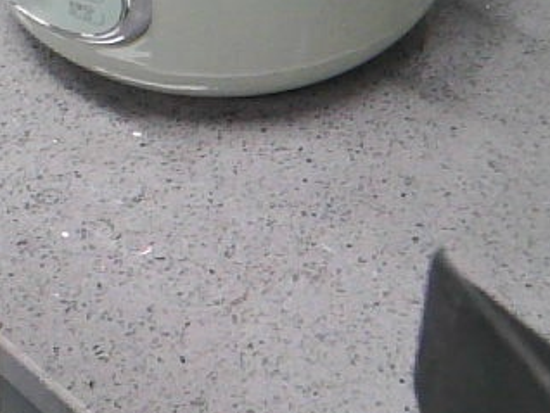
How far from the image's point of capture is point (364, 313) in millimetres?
347

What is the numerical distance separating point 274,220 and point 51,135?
112 mm

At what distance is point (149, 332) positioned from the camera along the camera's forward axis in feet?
1.095

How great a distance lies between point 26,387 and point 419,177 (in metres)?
0.190

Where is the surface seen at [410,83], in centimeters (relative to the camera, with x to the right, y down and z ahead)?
(6.7, -6.1, 42.5)

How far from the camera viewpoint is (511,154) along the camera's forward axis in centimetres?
40.1

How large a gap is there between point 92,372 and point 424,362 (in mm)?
226

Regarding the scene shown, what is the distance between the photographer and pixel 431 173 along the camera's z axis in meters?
0.392

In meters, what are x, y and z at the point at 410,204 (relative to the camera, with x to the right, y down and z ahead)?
(0.058, -0.001, 0.380)

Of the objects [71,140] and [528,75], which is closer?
[71,140]

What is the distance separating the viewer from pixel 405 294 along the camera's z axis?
0.354 metres

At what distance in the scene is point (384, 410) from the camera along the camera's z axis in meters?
0.324

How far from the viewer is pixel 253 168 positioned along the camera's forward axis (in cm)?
38.6

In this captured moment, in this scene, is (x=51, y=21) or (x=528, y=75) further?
(x=528, y=75)

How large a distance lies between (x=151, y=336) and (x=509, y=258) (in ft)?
0.492

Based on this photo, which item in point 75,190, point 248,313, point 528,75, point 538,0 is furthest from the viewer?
point 538,0

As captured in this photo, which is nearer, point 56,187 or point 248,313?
point 248,313

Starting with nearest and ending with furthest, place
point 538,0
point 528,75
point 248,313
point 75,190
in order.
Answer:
1. point 248,313
2. point 75,190
3. point 528,75
4. point 538,0

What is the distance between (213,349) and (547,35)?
9.77 inches

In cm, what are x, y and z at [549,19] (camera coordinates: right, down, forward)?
(14.3, -9.9, 46.0)

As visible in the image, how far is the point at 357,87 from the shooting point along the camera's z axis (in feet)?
1.380

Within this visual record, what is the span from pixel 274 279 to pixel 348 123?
0.308ft

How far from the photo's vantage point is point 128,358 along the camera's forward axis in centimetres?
32.7
